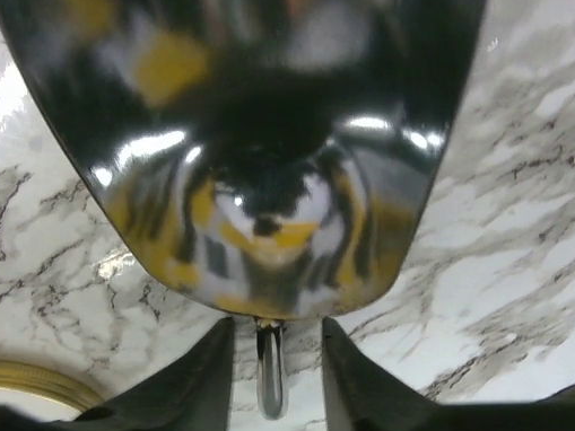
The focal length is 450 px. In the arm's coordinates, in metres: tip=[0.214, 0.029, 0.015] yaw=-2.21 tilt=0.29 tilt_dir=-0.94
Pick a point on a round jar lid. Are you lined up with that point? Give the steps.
Round jar lid: at (1, 379)
Spot straight below the gripper: (279, 327)
Gap right in the picture ≈ -0.092 m
Gap up in the picture ≈ -0.011 m
Picture right, in the arm's axes = (cos(yaw), sin(yaw)) = (cos(-2.21), sin(-2.21)) = (-0.597, -0.803)
Picture up, in the arm's axes = (-sin(yaw), cos(yaw)) = (0.803, -0.597)
Move = gap right × picture right + gap up × picture up = -0.092 × (-0.597, -0.803) + (-0.011) × (0.803, -0.597) = (0.046, 0.080) m
Goal = tip + move = (0.214, 0.029) + (0.046, 0.080) = (0.260, 0.109) m
Distance to move = √(0.046² + 0.080²) = 0.092 m
Lined up (within 0.02 m)? 0.092 ≥ 0.02, so no
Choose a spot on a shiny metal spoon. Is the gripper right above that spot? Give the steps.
Shiny metal spoon: at (261, 142)
Spot straight below the gripper: (279, 327)
Gap right in the picture ≈ -0.002 m
Gap up in the picture ≈ 0.068 m
Picture right, in the arm's axes = (cos(yaw), sin(yaw)) = (cos(-2.21), sin(-2.21)) = (-0.597, -0.803)
Picture up, in the arm's axes = (-sin(yaw), cos(yaw)) = (0.803, -0.597)
Move = gap right × picture right + gap up × picture up = -0.002 × (-0.597, -0.803) + 0.068 × (0.803, -0.597) = (0.056, -0.039) m
Goal = tip + move = (0.214, 0.029) + (0.056, -0.039) = (0.270, -0.010) m
Distance to move = √(0.056² + (-0.039)²) = 0.068 m
Lined up (within 0.02 m)? 0.068 ≥ 0.02, so no
